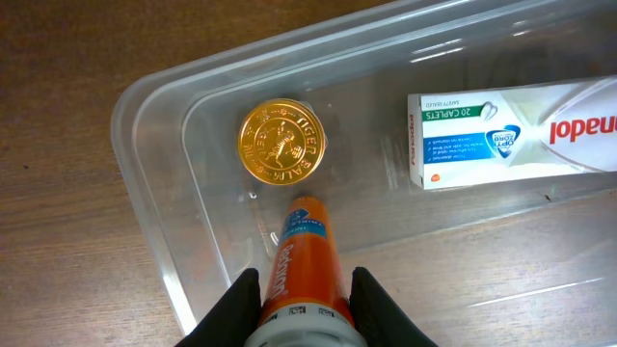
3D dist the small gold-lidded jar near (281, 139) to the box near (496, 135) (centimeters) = 11.5
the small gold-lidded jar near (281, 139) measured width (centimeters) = 4.0
